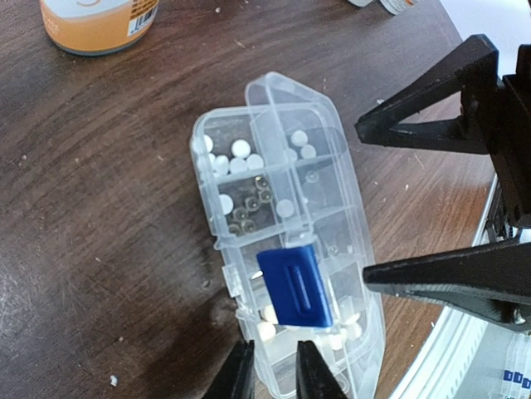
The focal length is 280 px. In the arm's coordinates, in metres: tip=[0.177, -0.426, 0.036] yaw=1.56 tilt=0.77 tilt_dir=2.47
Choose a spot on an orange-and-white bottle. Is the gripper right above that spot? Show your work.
Orange-and-white bottle: at (84, 27)
Where the gripper would land: (260, 343)
Error right in the image ≈ -0.080 m
Error up in the image ≈ 0.113 m
Image right, in the arm's axes = (cos(yaw), sin(yaw)) = (cos(1.56), sin(1.56)) = (0.011, 1.000)
Image up, in the arm's axes = (-sin(yaw), cos(yaw)) = (-1.000, 0.011)
Move = error right × image right + error up × image up = -0.080 × (0.011, 1.000) + 0.113 × (-1.000, 0.011) = (-0.114, -0.079) m
New position = tip + move = (0.177, -0.426) + (-0.114, -0.079) = (0.063, -0.505) m
Distance to move = √((-0.114)² + (-0.079)²) = 0.139 m
Lined up (within 0.02 m)? 0.139 ≥ 0.02, so no
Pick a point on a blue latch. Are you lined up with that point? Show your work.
Blue latch: at (290, 269)
Where the gripper would land: (260, 343)
Error right in the image ≈ -0.006 m (measured parallel to the ground, though from here the point appears right of the landing spot)
Error up in the image ≈ 0.033 m
Image right, in the arm's axes = (cos(yaw), sin(yaw)) = (cos(1.56), sin(1.56)) = (0.011, 1.000)
Image up, in the arm's axes = (-sin(yaw), cos(yaw)) = (-1.000, 0.011)
Move = error right × image right + error up × image up = -0.006 × (0.011, 1.000) + 0.033 × (-1.000, 0.011) = (-0.033, -0.006) m
New position = tip + move = (0.177, -0.426) + (-0.033, -0.006) = (0.144, -0.432) m
Distance to move = √((-0.033)² + (-0.006)²) = 0.034 m
Lined up (within 0.02 m)? 0.034 ≥ 0.02, so no
